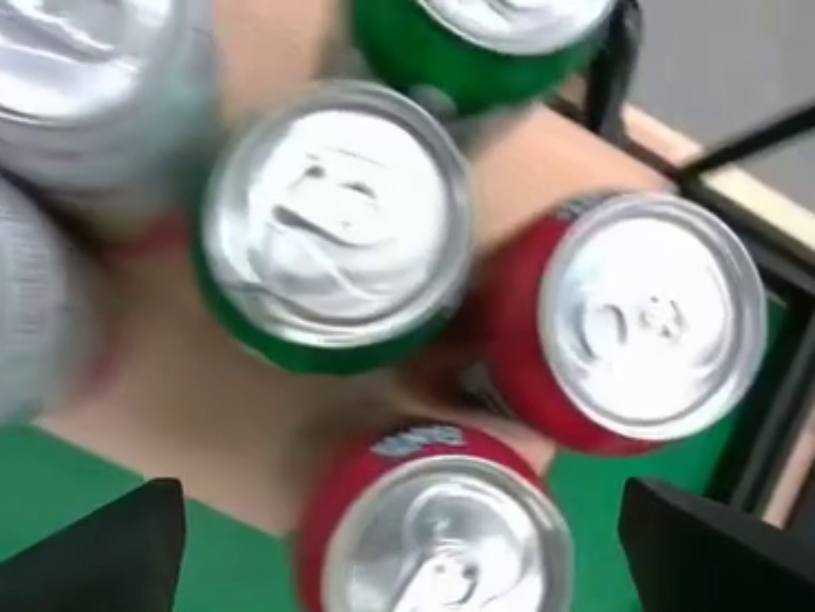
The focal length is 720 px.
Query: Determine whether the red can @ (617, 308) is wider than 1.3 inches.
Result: yes
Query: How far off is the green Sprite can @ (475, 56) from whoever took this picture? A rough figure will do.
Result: 6 inches
